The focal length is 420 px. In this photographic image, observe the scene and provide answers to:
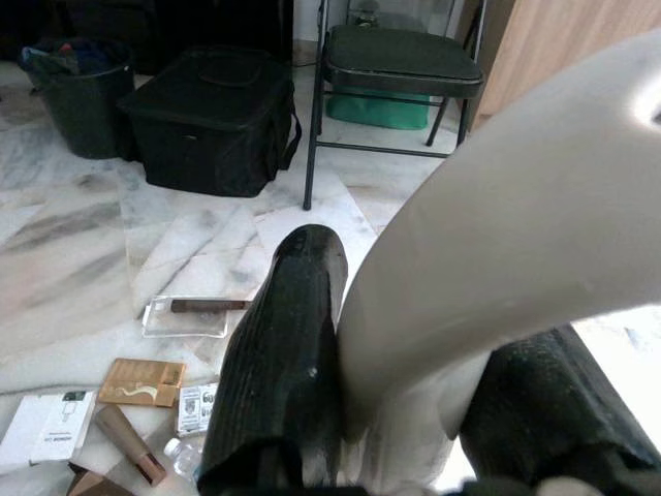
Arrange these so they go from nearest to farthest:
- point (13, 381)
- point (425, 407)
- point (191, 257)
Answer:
point (425, 407) < point (13, 381) < point (191, 257)

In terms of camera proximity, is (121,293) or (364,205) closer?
(121,293)

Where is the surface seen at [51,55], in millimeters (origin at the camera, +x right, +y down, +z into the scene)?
(-693, -460, 1032)

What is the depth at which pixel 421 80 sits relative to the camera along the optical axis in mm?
881

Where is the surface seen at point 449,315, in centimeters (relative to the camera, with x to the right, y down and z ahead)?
(1.9, 1.2, 6.4)

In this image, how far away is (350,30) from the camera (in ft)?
3.446

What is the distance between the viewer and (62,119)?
1.087 m

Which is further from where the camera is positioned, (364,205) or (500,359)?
(364,205)

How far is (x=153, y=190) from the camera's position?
1.098 m

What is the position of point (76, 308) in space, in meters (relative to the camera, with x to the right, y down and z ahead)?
(-0.515, 0.139, 0.843)

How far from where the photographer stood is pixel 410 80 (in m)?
0.880

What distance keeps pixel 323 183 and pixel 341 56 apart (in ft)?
1.183

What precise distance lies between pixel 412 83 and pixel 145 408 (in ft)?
2.678

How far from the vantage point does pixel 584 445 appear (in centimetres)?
6.4

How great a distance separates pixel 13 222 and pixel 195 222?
0.419 meters

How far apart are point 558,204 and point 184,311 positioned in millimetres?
870

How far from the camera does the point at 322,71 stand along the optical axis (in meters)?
0.915

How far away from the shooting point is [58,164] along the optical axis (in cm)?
113.8

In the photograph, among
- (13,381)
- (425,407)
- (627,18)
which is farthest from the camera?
(627,18)

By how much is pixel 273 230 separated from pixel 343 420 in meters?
0.978

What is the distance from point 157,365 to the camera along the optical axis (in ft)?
2.482

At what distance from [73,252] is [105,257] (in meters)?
0.075

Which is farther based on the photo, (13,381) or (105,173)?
(105,173)
